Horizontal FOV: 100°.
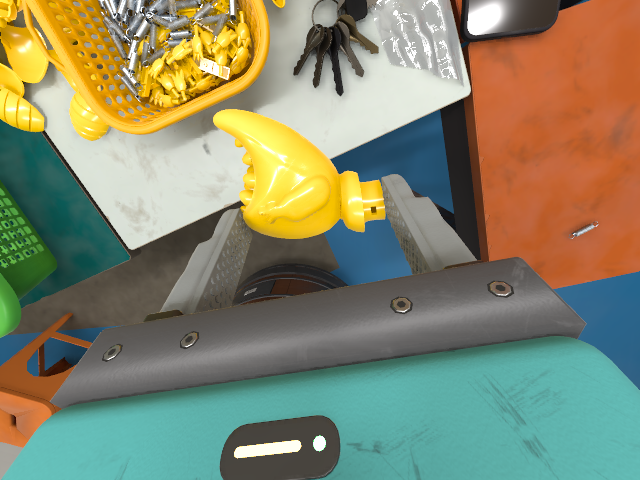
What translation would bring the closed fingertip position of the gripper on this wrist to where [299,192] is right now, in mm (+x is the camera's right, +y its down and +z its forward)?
(-6, -4, -24)

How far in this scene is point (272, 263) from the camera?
112.1 centimetres

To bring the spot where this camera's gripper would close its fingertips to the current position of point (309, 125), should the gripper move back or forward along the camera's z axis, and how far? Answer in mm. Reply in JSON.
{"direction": "forward", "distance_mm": 137}

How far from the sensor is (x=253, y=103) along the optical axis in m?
0.28

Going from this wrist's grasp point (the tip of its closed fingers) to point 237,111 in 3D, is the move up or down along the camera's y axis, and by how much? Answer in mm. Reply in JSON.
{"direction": "up", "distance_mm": 42}

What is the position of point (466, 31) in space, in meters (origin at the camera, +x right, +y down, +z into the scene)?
(0.134, -0.191, 0.246)

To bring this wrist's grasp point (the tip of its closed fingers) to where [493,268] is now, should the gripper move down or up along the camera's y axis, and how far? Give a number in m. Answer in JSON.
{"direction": "down", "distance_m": 0.025}

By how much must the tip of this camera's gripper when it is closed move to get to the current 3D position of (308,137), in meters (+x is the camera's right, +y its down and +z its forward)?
(-0.008, -0.094, 0.141)

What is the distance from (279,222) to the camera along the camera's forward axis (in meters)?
0.14

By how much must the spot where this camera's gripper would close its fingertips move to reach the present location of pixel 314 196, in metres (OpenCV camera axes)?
(0.001, -0.003, -0.023)

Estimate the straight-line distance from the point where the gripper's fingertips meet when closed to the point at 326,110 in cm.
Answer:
17.7

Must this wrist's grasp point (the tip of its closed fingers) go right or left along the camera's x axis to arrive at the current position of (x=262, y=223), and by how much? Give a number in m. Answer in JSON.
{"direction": "left", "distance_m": 0.026}

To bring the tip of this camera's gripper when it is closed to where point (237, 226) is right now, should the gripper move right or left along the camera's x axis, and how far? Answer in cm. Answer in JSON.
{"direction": "left", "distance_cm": 3.9}

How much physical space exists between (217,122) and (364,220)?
0.09m

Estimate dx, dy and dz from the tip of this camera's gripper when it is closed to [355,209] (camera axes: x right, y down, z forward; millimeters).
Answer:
(23, 2, -10)

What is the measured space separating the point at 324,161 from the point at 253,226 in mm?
52

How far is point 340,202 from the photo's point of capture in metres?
0.14

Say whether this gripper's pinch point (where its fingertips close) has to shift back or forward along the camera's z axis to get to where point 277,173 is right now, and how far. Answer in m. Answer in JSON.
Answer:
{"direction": "back", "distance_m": 0.026}

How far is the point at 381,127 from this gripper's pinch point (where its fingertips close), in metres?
0.18

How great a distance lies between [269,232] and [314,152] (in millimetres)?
48
